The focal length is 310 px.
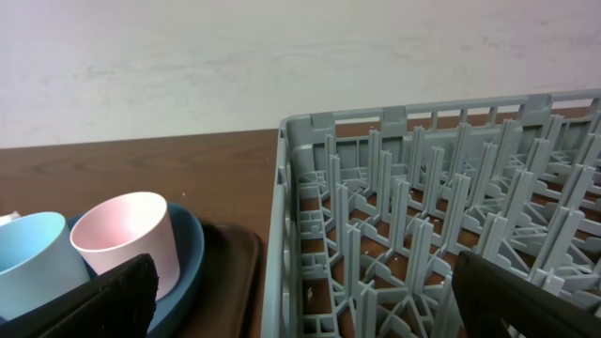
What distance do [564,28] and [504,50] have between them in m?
0.10

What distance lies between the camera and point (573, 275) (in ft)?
0.85

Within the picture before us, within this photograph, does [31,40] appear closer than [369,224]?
No

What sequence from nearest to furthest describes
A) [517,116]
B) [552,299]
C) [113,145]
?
[552,299]
[517,116]
[113,145]

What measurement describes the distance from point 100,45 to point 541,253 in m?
0.70

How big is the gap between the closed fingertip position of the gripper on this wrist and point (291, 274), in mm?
134

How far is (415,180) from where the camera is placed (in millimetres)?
394

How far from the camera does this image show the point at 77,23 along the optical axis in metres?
0.53

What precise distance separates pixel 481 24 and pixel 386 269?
1.565 feet

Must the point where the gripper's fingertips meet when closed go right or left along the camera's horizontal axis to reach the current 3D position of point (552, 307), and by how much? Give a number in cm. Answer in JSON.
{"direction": "right", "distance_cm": 5.2}

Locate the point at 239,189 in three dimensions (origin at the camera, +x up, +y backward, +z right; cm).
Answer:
(-3.1, -44.2, -8.4)

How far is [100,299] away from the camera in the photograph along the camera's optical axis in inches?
2.74

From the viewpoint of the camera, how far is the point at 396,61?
546 mm

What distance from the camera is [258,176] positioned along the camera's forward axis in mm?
468

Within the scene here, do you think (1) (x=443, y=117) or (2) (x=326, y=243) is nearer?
(2) (x=326, y=243)

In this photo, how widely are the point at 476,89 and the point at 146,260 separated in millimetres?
633

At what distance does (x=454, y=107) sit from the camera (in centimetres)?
38.1

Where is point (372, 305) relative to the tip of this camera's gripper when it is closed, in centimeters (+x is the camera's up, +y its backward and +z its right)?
(-5.4, -10.0, 4.8)

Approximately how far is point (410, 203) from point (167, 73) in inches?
18.96

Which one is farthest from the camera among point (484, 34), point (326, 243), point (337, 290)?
point (484, 34)

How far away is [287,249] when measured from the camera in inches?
8.62

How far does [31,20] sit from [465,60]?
770 millimetres

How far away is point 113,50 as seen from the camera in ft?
1.80

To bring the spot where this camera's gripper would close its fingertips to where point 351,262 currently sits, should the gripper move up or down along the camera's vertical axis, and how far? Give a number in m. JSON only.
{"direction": "down", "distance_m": 0.038}

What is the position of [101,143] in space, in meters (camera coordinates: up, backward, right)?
(0.051, -0.634, -0.410)

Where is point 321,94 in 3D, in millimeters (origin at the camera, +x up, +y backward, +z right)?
(139, -577, 45)

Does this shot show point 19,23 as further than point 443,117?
Yes
